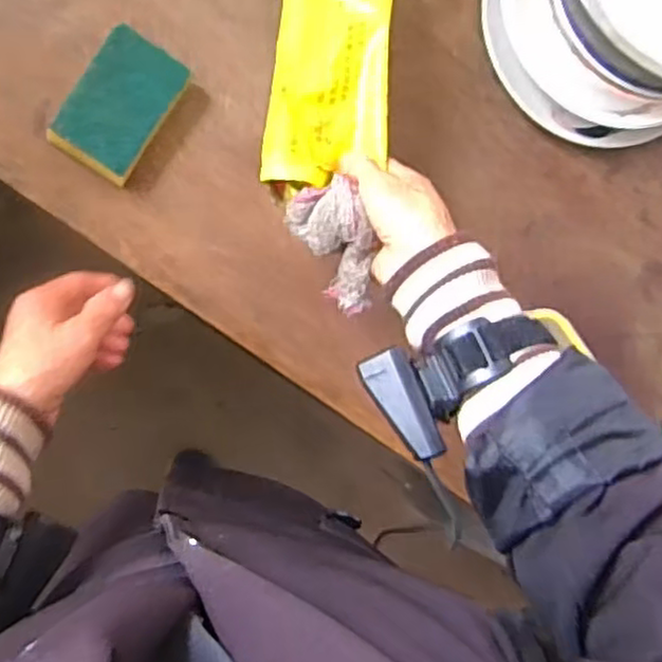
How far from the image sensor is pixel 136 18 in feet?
1.837

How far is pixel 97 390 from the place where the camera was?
1134 millimetres

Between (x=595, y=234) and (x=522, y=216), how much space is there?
6.6cm

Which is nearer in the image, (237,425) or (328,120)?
(328,120)

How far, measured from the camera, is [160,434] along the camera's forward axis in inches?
45.72

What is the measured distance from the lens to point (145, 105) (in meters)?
0.532

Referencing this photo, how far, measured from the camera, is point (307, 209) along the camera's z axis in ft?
1.575

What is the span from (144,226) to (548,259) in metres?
0.331

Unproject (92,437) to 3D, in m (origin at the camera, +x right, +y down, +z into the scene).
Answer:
(-0.387, 0.172, 1.136)

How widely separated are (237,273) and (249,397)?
0.615 metres

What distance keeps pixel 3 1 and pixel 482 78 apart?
1.265 feet

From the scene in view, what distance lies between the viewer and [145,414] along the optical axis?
115.8 cm

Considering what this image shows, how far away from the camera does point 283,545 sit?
0.316 m

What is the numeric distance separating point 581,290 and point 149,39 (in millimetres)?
404

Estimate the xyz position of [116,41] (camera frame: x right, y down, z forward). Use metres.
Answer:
(-0.159, -0.214, 0.529)

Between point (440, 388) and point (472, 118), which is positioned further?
point (472, 118)

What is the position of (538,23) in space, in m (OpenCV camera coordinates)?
(0.161, -0.244, 0.616)

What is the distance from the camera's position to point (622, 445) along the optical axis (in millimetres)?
369

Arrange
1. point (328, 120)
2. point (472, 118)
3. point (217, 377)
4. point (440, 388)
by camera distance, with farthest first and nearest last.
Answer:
point (217, 377) > point (472, 118) > point (328, 120) > point (440, 388)

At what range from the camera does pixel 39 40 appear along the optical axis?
541mm

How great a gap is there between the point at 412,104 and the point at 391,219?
19.7cm

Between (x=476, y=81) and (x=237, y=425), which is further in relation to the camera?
(x=237, y=425)

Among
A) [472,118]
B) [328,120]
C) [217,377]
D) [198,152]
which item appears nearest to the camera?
[328,120]
